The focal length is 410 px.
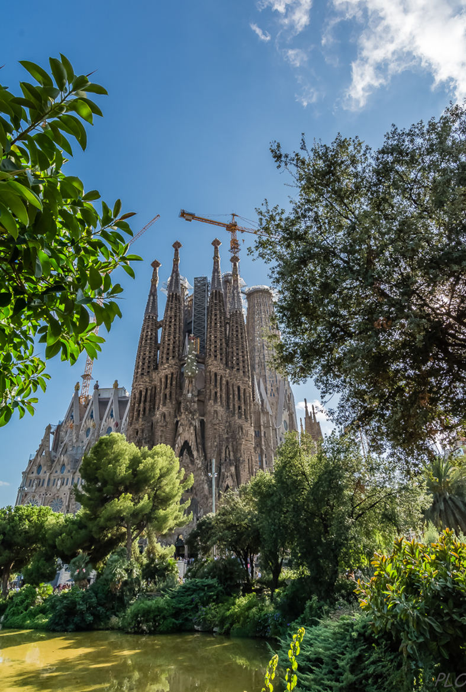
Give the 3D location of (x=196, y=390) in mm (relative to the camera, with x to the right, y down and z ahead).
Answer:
(-3874, 4795, 44500)

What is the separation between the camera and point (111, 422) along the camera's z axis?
204 feet

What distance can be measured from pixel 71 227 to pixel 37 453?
66.8 meters

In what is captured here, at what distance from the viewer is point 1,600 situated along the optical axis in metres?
18.0

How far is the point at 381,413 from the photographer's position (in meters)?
8.17

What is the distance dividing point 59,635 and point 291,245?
14.6m

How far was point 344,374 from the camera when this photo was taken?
8.47 metres

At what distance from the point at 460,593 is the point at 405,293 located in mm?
4437

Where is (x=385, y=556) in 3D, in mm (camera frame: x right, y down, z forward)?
(1828, 2519, 4965)

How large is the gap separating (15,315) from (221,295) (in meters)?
48.3

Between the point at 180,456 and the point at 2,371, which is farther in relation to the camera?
the point at 180,456

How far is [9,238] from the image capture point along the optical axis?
6.95 ft

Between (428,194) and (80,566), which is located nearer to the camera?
(428,194)

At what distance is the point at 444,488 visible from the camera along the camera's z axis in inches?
858

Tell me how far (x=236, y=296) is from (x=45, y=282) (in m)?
49.0

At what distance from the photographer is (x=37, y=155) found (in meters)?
1.90

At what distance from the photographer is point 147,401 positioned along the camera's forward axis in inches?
1732

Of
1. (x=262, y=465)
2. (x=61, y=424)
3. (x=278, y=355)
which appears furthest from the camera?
(x=61, y=424)

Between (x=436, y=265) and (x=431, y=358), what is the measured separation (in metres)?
1.68

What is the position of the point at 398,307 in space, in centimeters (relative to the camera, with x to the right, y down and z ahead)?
(273, -64, 682)

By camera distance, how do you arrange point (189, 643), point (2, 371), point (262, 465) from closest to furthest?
point (2, 371) < point (189, 643) < point (262, 465)

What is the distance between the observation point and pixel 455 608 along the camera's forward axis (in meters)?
3.93

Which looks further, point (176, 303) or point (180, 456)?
point (176, 303)
